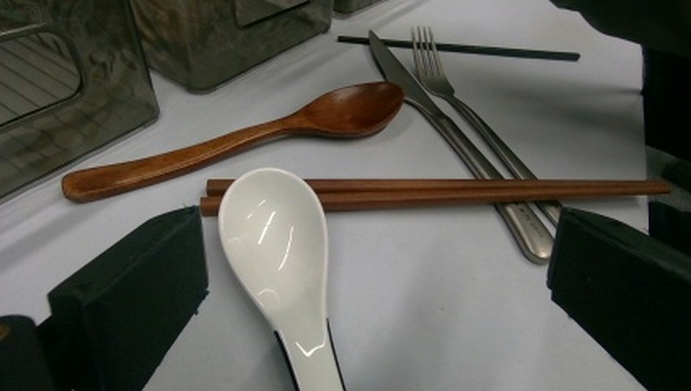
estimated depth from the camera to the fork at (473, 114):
9.5 inches
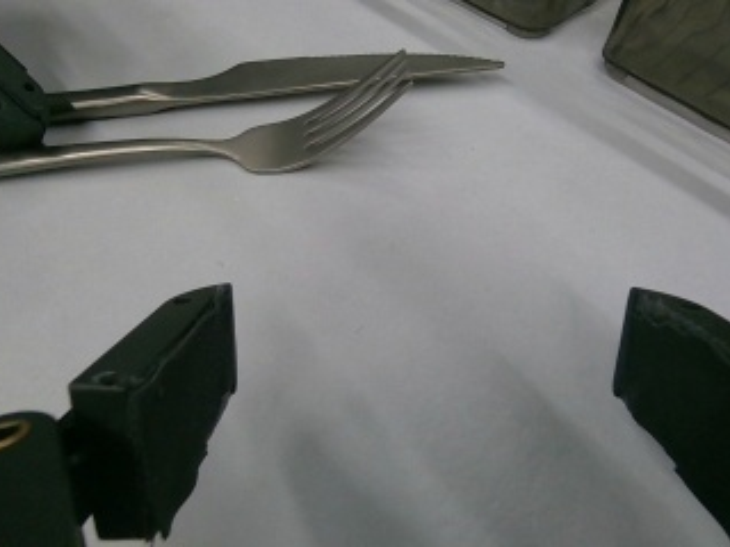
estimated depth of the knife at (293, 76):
6.9 inches
